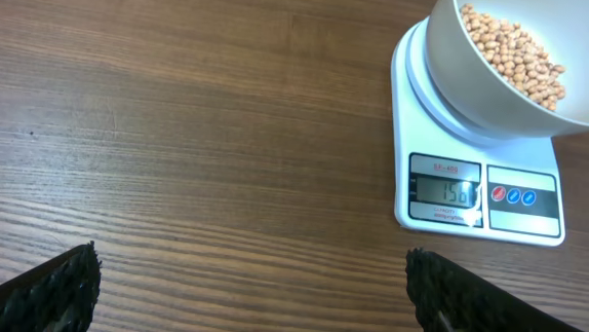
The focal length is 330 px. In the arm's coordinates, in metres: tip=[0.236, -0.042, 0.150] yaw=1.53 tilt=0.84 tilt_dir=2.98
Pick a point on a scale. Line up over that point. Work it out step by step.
Scale: at (478, 189)
Where the gripper would land: (229, 274)
Offset right in the image: about 0.206 m
Offset up in the image: about 0.068 m
Image right, in the arm's axes = (cos(yaw), sin(yaw)) = (cos(1.53), sin(1.53)) = (0.041, 0.999)
Image up, in the arm's axes = (-sin(yaw), cos(yaw)) = (-0.999, 0.041)
Move = offset right * image right + offset up * image up = 0.206 * (0.041, 0.999) + 0.068 * (-0.999, 0.041) = (-0.059, 0.209) m
Target = tip + move = (0.236, -0.042) + (-0.059, 0.209) = (0.177, 0.167) m
Length of the move = sqrt((-0.059)^2 + 0.209^2) = 0.217 m
Lined up before moving (within 0.02 m)? 0.217 >= 0.02, so no
